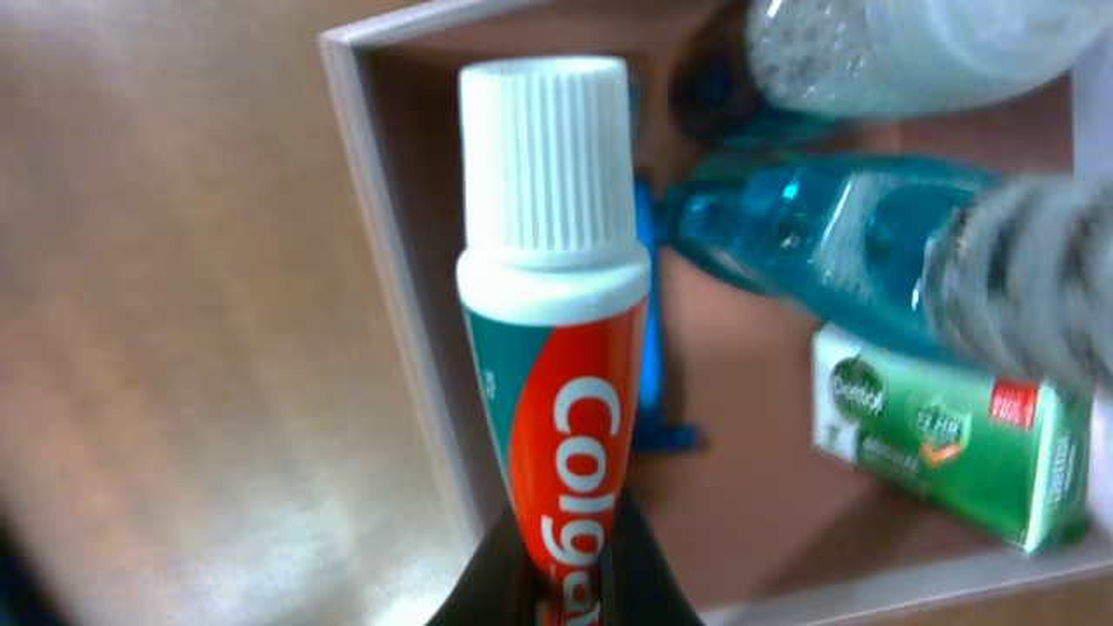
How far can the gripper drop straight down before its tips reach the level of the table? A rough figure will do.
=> I'd estimate 16 centimeters.
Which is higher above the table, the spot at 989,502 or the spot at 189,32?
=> It's the spot at 989,502.
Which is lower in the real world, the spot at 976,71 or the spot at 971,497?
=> It's the spot at 971,497.
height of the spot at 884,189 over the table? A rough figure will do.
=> Its height is 14 centimeters.
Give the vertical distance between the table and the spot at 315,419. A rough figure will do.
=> It's 0 centimeters up.
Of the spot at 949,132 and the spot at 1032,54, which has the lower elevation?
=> It's the spot at 949,132.
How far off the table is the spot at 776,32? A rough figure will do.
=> It's 10 centimeters up.
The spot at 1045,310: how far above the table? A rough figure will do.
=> It's 17 centimeters up.
